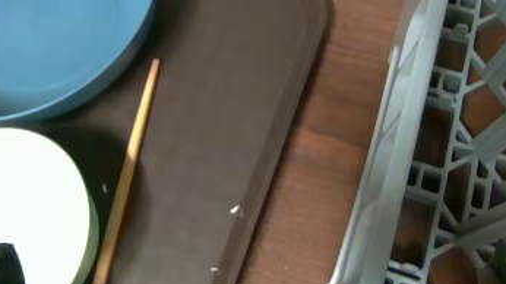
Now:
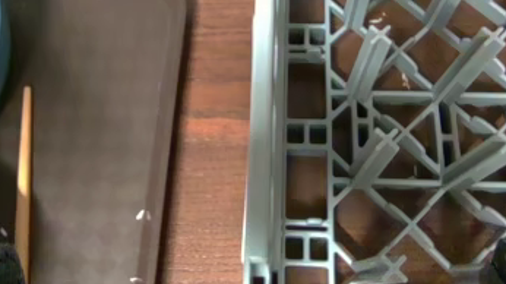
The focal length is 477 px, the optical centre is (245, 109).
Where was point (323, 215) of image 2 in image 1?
[419, 264]
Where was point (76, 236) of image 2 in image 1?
[170, 212]
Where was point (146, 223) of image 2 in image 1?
[239, 219]
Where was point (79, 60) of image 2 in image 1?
[210, 47]
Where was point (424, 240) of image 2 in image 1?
out of view
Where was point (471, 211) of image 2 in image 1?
out of view
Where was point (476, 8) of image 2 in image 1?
out of view
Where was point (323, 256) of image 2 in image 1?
out of view
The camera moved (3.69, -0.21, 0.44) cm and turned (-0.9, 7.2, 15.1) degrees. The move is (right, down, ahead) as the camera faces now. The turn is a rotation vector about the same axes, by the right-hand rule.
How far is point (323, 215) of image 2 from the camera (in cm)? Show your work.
Same point in image 1: (419, 264)
Lens distortion: small
Without the rotation = (419, 264) rotated by (0.9, -7.2, -15.1) degrees = (385, 209)
Shift in x = 385 - 323 = 62 px
Pixels from centre = 385 - 245 = 140 px
Depth = (focal length * move right - pixels from centre * move ahead) / shift = (477 * 3.69 - 140 * 0.44) / 62 = (1760.13 - 61.6) / 62 = 1698.53 / 62 = 27.4 cm
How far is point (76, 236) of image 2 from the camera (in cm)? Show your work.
Same point in image 1: (170, 212)
Lens distortion: small
Without the rotation = (170, 212) rotated by (0.9, -7.2, -15.1) degrees = (138, 231)
Shift in x = 138 - 76 = 62 px
Pixels from centre = 138 - 245 = -107 px
Depth = (focal length * move right - pixels from centre * move ahead) / shift = (477 * 3.69 - (-107) * 0.44) / 62 = (1760.13 - (-47.08)) / 62 = 1807.21 / 62 = 29.1 cm
